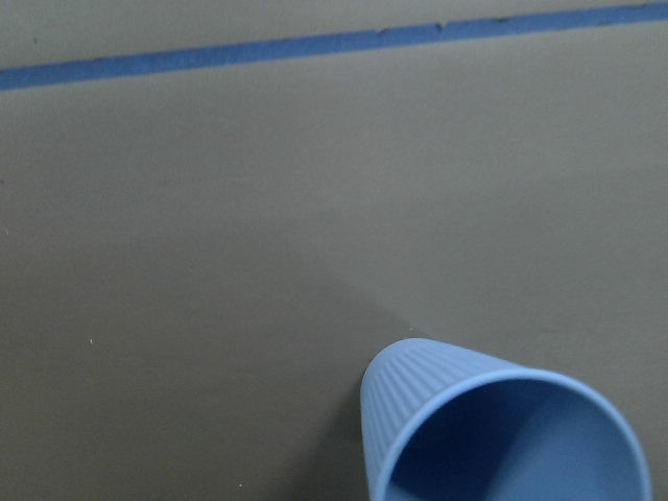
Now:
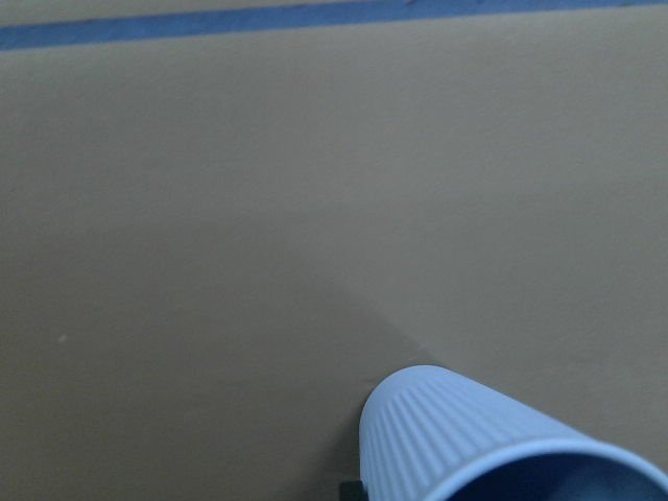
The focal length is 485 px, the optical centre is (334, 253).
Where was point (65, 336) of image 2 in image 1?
[89, 342]
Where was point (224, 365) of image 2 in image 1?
[235, 358]
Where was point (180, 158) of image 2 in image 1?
[185, 177]
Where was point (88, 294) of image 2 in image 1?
[109, 303]
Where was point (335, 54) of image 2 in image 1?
[318, 80]
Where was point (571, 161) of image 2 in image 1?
[524, 163]
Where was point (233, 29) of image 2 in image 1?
[227, 62]
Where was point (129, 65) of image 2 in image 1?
[136, 97]
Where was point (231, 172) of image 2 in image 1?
[232, 187]
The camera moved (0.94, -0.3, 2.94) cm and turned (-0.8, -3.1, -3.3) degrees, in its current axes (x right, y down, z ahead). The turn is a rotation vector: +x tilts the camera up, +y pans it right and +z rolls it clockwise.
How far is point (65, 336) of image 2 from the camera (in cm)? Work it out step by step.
Same point in image 1: (89, 342)
Lens distortion: small
With the camera's turn undone = (89, 342) rotated by (0.8, 3.1, 3.3) degrees = (117, 320)
Disparity in x = 117 - 65 = 52 px
Pixels from centre = 117 - 334 = -217 px
Depth = (focal length · move right - pixels from centre · move ahead) / disparity = (485 · 0.94 - (-217) · 2.94) / 52 = (455.9 - (-637.98)) / 52 = 1093.88 / 52 = 21.0 cm
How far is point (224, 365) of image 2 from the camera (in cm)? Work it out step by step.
Same point in image 1: (235, 358)
Lens distortion: small
With the camera's turn undone = (235, 358) rotated by (0.8, 3.1, 3.3) degrees = (257, 345)
Disparity in x = 257 - 224 = 33 px
Pixels from centre = 257 - 334 = -77 px
Depth = (focal length · move right - pixels from centre · move ahead) / disparity = (485 · 0.94 - (-77) · 2.94) / 33 = (455.9 - (-226.38)) / 33 = 682.28 / 33 = 20.7 cm
